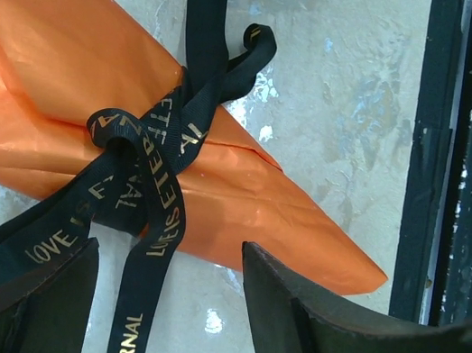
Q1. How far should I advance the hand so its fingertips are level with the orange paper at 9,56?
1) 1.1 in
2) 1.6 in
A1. 2)

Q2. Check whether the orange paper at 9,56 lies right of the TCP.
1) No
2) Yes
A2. 1)

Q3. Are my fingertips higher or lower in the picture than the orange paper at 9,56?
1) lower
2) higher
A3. 1)

